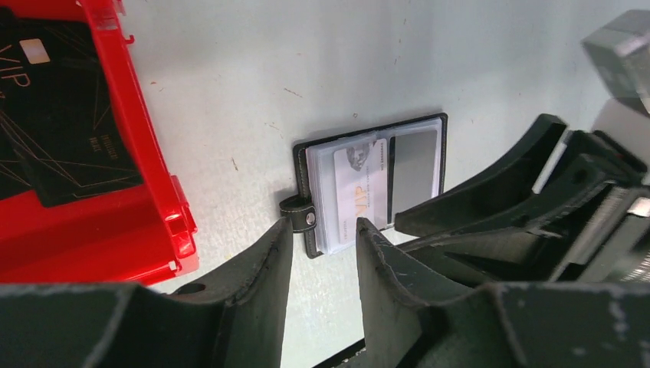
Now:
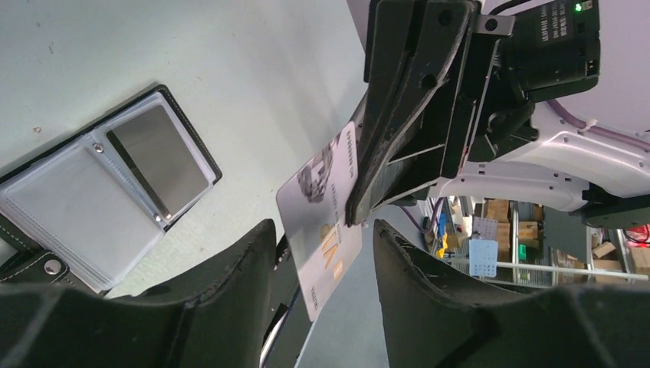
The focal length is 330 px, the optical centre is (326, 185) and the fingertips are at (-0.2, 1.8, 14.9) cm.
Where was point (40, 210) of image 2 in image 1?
[326, 173]
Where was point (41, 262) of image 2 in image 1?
[306, 211]
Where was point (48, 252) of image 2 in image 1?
[312, 206]
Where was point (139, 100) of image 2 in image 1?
[424, 120]
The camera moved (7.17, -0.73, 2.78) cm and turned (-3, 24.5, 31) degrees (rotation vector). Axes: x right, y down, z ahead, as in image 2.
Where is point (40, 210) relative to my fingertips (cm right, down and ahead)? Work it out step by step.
In image 1: (326, 173)
Lens distortion: small
Corrected for the turn = (326, 173) rotated by (3, -24.5, -31) degrees = (171, 197)
Shift in x = 171 - 40 = 131 px
Pixels from centre = 171 - 326 = -155 px
Depth = (focal length * move right - pixels from centre * move ahead) / shift = (330 * 7.17 - (-155) * 2.78) / 131 = (2366.1 - (-430.9)) / 131 = 2797 / 131 = 21.4 cm
Right of the camera: about -18.8 cm
Down from the camera: about 1.6 cm
Offset = (right, down, depth) - fingertips = (-18.8, 1.6, 21.4) - (-0.2, 1.8, 14.9) = (-18.6, -0.2, 6.5) cm
Between the fingers? no
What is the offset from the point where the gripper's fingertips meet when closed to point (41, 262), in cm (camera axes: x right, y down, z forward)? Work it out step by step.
In image 1: (306, 211)
Lens distortion: small
Corrected for the turn = (306, 211) rotated by (3, -24.5, -31) degrees = (173, 244)
Shift in x = 173 - 41 = 132 px
Pixels from centre = 173 - 326 = -153 px
Depth = (focal length * move right - pixels from centre * move ahead) / shift = (330 * 7.17 - (-153) * 2.78) / 132 = (2366.1 - (-425.34)) / 132 = 2791.44 / 132 = 21.1 cm
Right of the camera: about -18.5 cm
Down from the camera: about 5.0 cm
Offset = (right, down, depth) - fingertips = (-18.5, 5.0, 21.1) - (-0.2, 1.8, 14.9) = (-18.3, 3.2, 6.2) cm
Between the fingers? no
